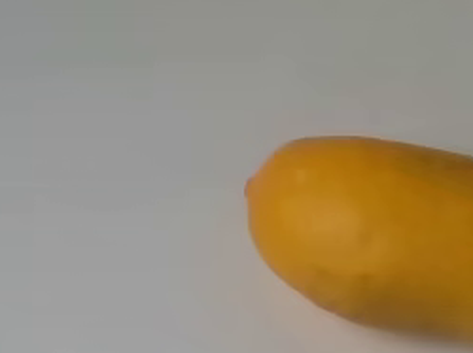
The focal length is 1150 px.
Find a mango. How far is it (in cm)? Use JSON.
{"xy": [402, 236], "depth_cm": 36.5}
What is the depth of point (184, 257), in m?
0.430
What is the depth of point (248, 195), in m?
0.406
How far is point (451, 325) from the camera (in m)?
0.377
